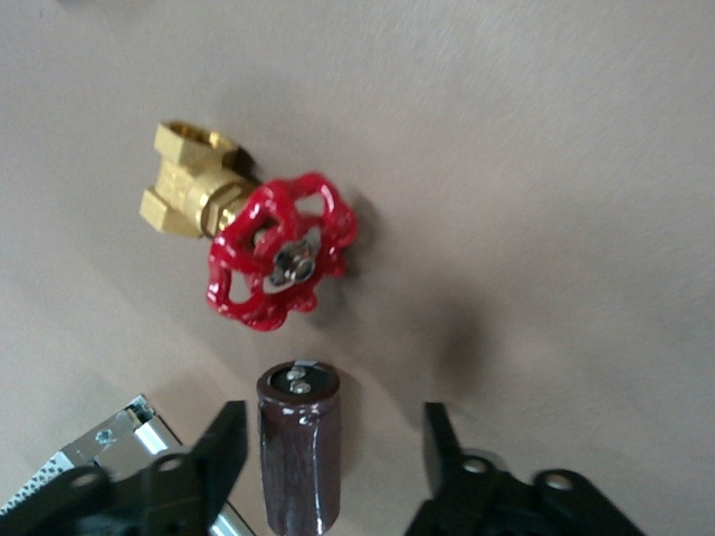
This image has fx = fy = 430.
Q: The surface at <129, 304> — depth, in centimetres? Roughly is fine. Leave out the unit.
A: 20
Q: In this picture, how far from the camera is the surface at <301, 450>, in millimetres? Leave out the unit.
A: 142
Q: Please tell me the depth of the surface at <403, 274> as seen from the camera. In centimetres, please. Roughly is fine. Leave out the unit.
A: 15
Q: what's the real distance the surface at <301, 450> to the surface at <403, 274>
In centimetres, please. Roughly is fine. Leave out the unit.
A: 7
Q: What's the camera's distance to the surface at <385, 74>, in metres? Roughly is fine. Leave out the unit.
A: 0.13
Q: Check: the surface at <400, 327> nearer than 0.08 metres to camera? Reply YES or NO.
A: NO
